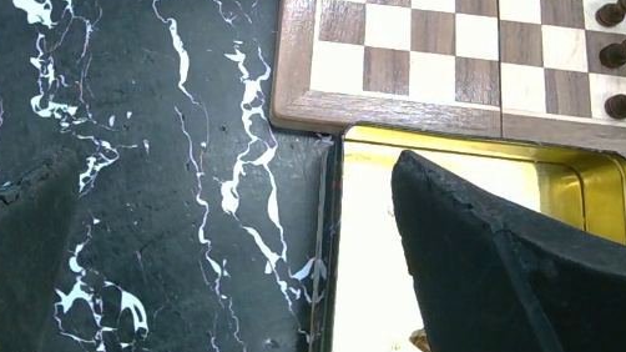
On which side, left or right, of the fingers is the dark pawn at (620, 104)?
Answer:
Right
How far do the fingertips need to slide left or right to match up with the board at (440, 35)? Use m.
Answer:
Right 0.132m
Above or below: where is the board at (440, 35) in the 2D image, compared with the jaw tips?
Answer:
Above
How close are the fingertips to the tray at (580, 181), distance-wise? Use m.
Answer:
About 0.290m
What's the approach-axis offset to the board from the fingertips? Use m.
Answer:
About 0.173m
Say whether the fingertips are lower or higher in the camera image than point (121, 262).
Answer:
Higher
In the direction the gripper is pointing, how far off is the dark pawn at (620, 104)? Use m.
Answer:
About 0.127m
